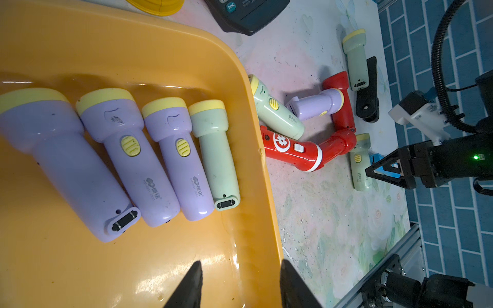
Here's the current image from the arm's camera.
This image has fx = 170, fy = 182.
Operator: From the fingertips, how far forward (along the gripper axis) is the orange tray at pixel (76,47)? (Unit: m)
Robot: 0.106 metres
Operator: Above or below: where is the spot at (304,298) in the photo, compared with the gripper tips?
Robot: below
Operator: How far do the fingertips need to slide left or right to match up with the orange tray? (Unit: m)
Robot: 0.136 metres to the left
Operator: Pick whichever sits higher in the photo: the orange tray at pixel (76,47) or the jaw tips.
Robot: the orange tray at pixel (76,47)
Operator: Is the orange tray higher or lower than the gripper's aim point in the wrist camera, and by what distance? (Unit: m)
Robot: 0.105 metres up
